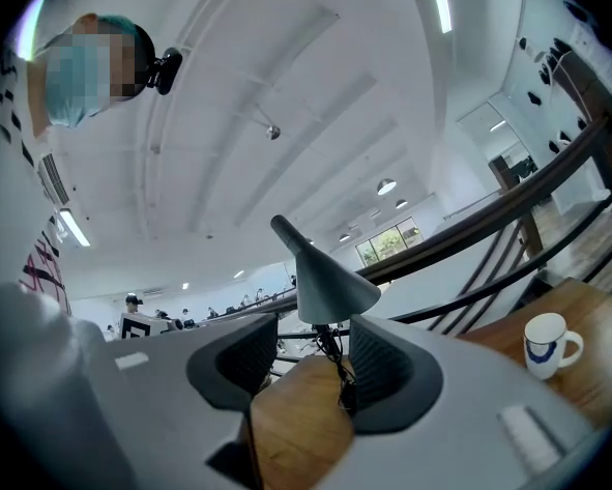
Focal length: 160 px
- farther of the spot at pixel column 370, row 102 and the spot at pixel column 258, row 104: spot at pixel column 370, row 102
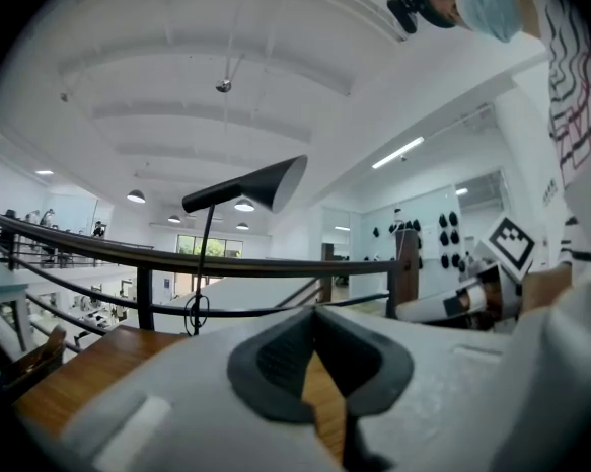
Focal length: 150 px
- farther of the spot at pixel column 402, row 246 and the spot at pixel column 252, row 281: spot at pixel column 252, row 281
